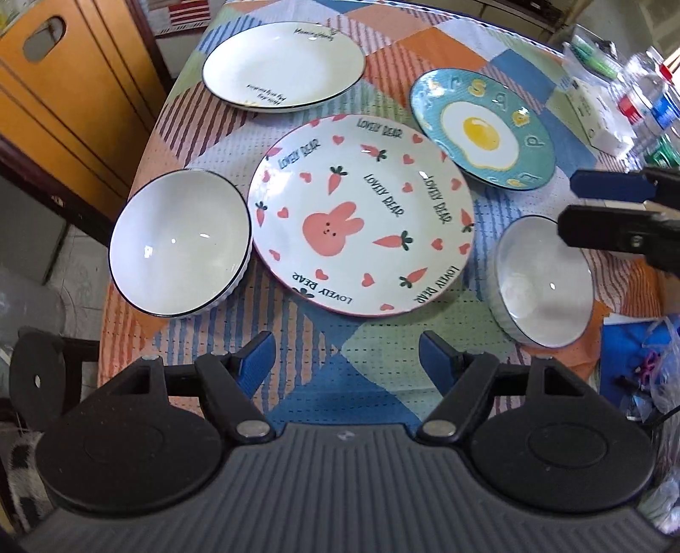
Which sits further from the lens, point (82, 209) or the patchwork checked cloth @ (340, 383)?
point (82, 209)

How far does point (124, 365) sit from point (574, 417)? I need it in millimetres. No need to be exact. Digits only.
301

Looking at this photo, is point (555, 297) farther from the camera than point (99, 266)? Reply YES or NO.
NO

